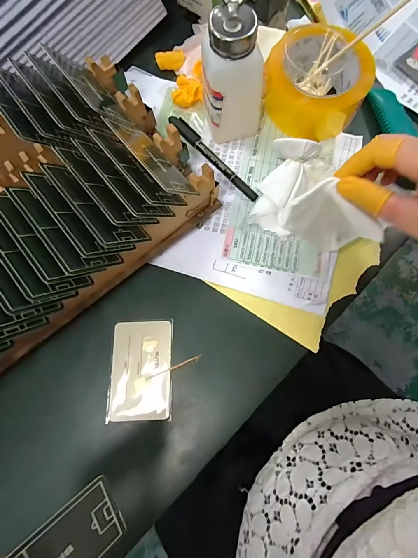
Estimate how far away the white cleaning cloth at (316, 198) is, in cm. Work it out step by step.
Edge pixels: (257, 187), (384, 231)
Actual size ≈ 12.9 cm
Apparent size = √((384 - 257)² + (231 - 187)²) = 134 px
Focal length ≈ 310 px
Distance from the camera = focal length × actual size / apparent size = 310 × 12.9 / 134 = 29.8 cm
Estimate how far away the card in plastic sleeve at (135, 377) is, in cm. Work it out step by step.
Edge pixels: (141, 321), (137, 421)
Actual size ≈ 9.3 cm
Apparent size = √((141 - 137)² + (421 - 321)²) = 100 px
Distance from the camera = focal length × actual size / apparent size = 310 × 9.3 / 100 = 28.8 cm
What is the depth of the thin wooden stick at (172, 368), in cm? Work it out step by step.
Edge pixels: (145, 379), (200, 356)
Actual size ≈ 5.6 cm
Apparent size = √((200 - 145)² + (379 - 356)²) = 60 px
Distance from the camera = focal length × actual size / apparent size = 310 × 5.6 / 60 = 28.9 cm
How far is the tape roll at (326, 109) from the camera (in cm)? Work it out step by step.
Edge pixels: (318, 23), (318, 142)
Actual size ≈ 13.2 cm
Apparent size = 142 - 23 = 119 px
Distance from the camera = focal length × actual size / apparent size = 310 × 13.2 / 119 = 34.4 cm
